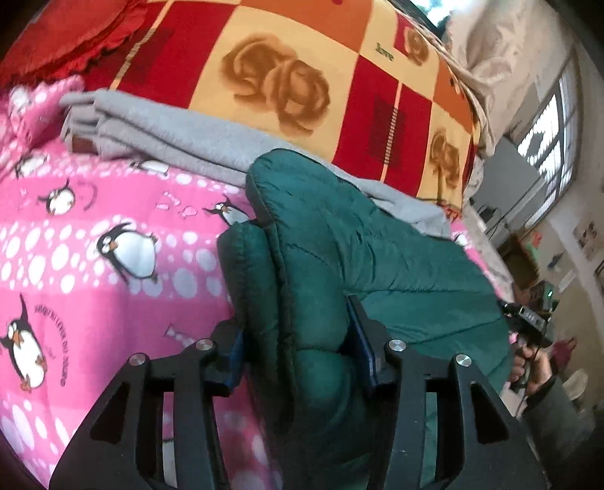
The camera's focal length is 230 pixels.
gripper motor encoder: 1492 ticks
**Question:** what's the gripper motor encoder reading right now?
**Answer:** the gripper motor encoder reads 1492 ticks.

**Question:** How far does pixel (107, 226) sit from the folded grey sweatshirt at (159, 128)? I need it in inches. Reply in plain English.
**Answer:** My estimate is 6 in.

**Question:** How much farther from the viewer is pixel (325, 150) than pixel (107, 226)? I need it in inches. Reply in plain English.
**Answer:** 10 in more distance.

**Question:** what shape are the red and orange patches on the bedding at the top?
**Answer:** squares or rectangles

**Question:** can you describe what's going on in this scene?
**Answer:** a black gripper is up close to a dark green quilted item lying on pink fabric with a penguin print. behind it there's a folded grey cloth and some checked bedding with roses on it. on the right, a person's hand holds another device, and there's a window further back.

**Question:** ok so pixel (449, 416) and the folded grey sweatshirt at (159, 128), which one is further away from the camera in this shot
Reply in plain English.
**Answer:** That's the folded grey sweatshirt at (159, 128).

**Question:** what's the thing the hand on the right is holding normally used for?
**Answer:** it looks like a hand-held gripper device, which is normally used for grabbing and picking things up.

